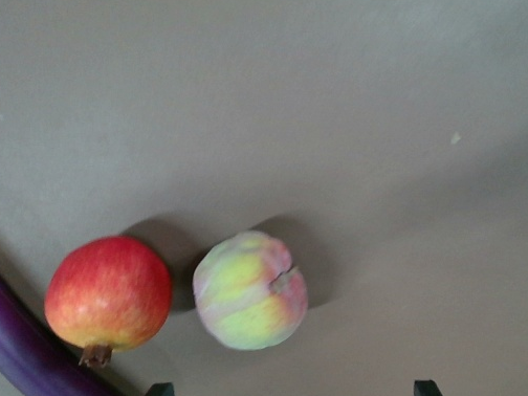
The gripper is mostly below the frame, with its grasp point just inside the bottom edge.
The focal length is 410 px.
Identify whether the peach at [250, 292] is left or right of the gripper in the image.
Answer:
left
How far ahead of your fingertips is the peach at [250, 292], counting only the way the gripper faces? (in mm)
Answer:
82 millimetres
